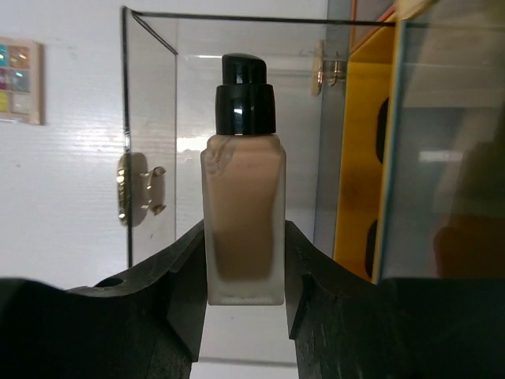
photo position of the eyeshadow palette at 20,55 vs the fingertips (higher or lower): higher
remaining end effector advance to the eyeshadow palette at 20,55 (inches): 6.8
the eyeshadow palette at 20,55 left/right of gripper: left
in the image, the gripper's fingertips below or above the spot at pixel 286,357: above
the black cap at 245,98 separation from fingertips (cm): 6.3
